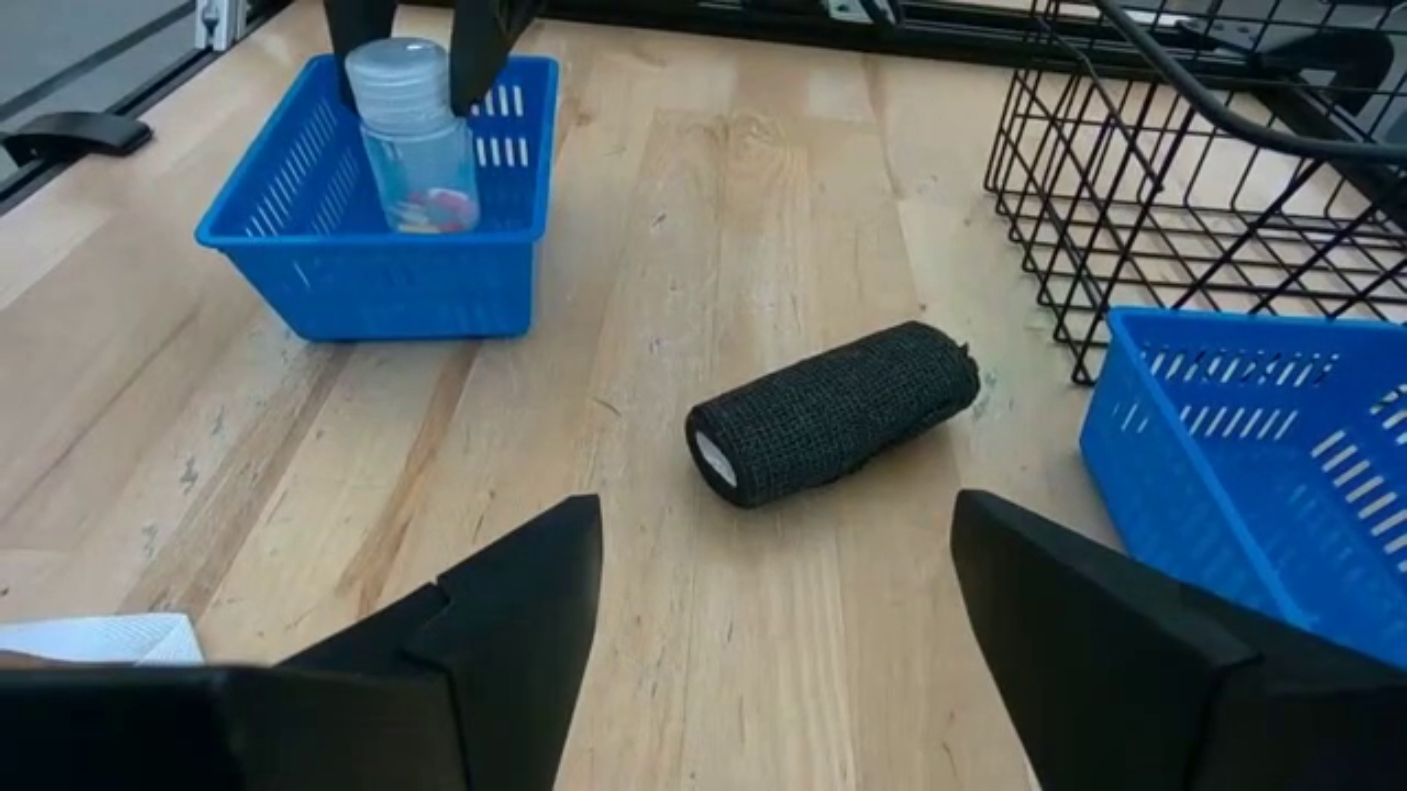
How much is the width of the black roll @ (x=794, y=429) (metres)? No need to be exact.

0.04 m

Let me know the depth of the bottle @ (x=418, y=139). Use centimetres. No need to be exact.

24 cm

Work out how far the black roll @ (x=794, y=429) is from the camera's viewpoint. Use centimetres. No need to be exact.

23 cm

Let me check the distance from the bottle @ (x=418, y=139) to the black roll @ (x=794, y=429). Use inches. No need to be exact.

6 in

